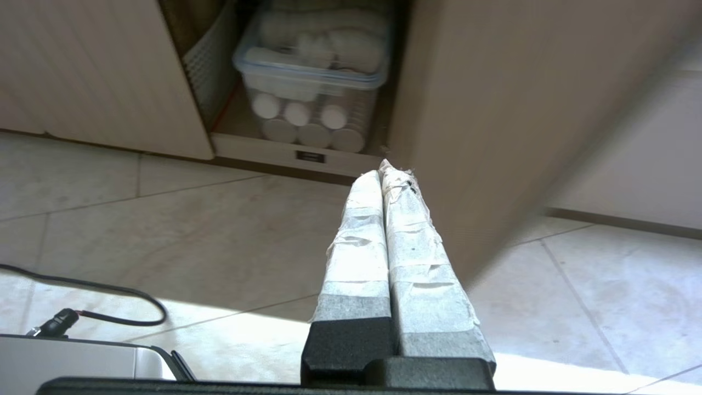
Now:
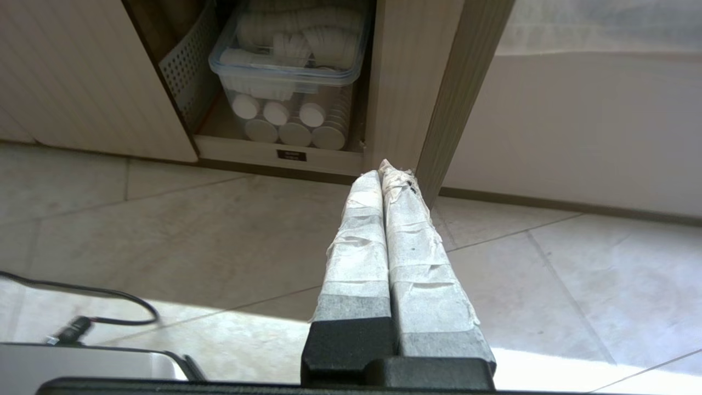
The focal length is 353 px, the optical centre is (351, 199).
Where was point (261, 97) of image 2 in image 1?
[284, 97]
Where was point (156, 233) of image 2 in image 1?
[170, 231]
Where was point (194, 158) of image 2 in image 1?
[210, 155]
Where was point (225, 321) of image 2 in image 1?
[242, 323]
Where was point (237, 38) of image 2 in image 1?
[260, 36]
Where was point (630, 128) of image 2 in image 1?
[652, 142]
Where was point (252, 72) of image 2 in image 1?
[278, 71]
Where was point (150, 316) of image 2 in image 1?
[165, 316]
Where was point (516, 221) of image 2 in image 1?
[529, 230]
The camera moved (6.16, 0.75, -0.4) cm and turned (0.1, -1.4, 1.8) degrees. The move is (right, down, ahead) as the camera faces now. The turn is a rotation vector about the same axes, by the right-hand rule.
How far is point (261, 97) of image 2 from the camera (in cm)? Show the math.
In image 1: (284, 97)
Lens distortion: small
Corrected for the turn = (284, 97) rotated by (-0.1, 1.4, -1.8) degrees = (290, 100)
Disparity in x = 290 - 261 = 29 px
Pixels from centre = 290 - 351 = -61 px
Depth = (focal length × move right - pixels from centre × move ahead) / disparity = (353 × 6.16 - (-61) × (-0.4)) / 29 = (2174.48 - 24.4) / 29 = 2150.08 / 29 = 74.1 cm
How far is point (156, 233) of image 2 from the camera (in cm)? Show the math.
In image 1: (170, 231)
Lens distortion: small
Corrected for the turn = (170, 231) rotated by (-0.1, 1.4, -1.8) degrees = (182, 237)
Disparity in x = 182 - 156 = 26 px
Pixels from centre = 182 - 351 = -169 px
Depth = (focal length × move right - pixels from centre × move ahead) / disparity = (353 × 6.16 - (-169) × (-0.4)) / 26 = (2174.48 - 67.6) / 26 = 2106.88 / 26 = 81.0 cm
